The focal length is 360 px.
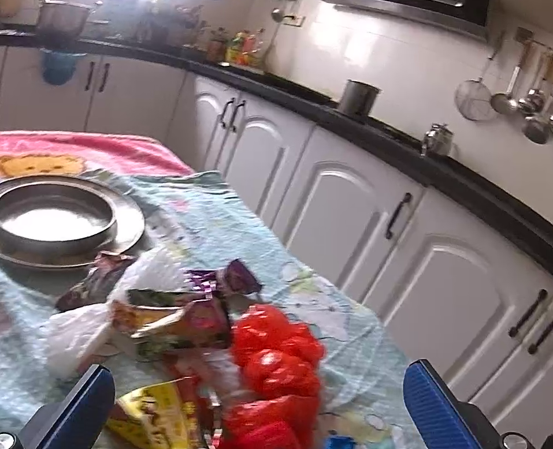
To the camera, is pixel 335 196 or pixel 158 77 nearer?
pixel 335 196

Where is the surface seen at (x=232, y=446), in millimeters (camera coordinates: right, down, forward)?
(-24, 126, 173)

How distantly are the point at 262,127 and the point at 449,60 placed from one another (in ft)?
2.740

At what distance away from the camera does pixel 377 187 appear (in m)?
0.898

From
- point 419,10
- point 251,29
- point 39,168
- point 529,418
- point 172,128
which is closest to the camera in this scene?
point 39,168

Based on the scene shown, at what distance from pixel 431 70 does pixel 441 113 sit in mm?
200

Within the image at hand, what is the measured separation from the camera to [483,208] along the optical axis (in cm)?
69.1

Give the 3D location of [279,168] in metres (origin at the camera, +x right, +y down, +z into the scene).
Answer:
(0.010, -0.182, 1.152)

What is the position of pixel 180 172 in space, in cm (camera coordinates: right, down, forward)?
(-16.4, -9.3, 59.6)

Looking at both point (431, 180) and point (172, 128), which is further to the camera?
point (172, 128)

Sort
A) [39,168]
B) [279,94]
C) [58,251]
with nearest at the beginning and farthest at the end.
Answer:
1. [58,251]
2. [39,168]
3. [279,94]

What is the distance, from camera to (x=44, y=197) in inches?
13.93

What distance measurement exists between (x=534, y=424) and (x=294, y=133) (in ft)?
3.444

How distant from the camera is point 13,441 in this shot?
0.052m

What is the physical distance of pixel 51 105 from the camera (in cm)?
118.8

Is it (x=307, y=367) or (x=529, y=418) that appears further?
(x=529, y=418)

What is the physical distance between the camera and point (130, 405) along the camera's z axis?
165 millimetres

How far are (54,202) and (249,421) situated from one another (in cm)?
32.9

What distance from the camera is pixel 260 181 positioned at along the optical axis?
121.7cm

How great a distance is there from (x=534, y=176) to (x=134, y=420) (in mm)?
1368

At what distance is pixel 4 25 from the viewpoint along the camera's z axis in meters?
1.173

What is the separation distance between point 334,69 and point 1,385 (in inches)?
70.65

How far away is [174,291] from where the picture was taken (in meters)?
0.267
